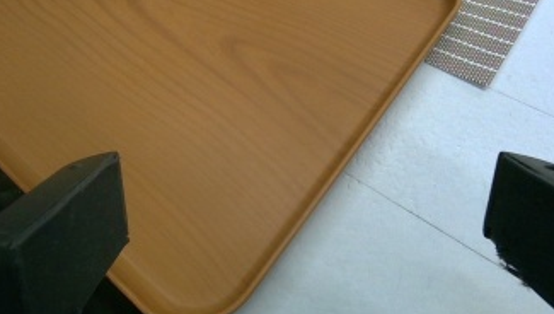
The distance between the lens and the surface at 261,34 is 9in.
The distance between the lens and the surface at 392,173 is 8in.
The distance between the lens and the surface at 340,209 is 7in.
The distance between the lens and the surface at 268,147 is 8in.
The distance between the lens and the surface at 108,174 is 3in.
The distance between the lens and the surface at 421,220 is 7in.
